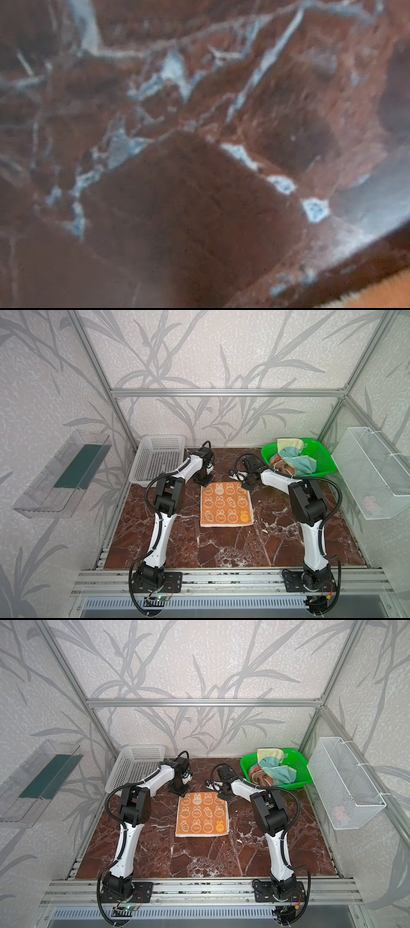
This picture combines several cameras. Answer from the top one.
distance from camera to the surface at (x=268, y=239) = 7.9 centimeters.
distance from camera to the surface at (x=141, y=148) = 7.7 centimeters.
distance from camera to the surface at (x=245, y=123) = 7.3 centimeters.
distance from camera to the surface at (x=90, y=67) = 7.4 centimeters.
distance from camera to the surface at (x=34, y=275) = 8.8 centimeters.
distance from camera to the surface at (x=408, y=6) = 6.4 centimeters.
